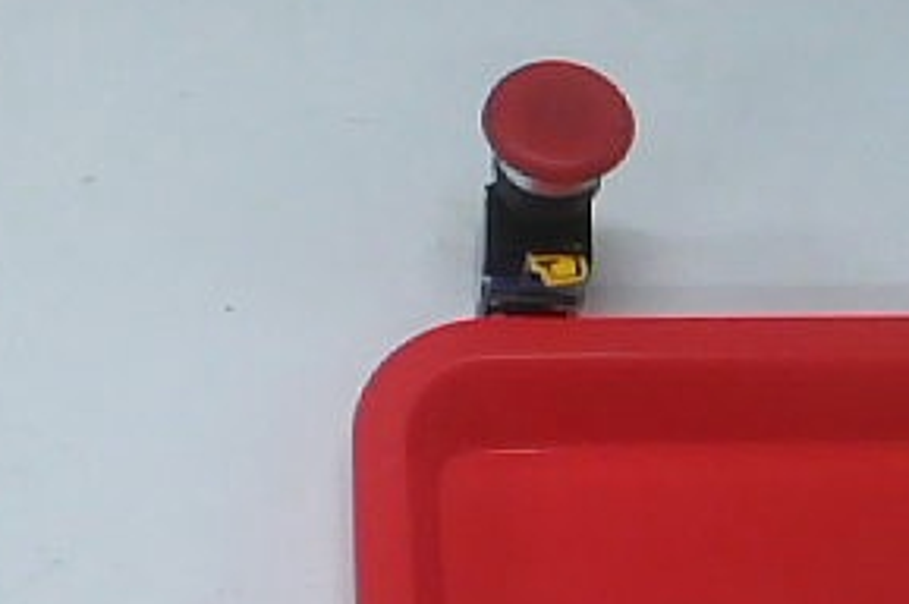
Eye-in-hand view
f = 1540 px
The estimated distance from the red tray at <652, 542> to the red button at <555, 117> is 12 centimetres.
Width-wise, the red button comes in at 4 centimetres.
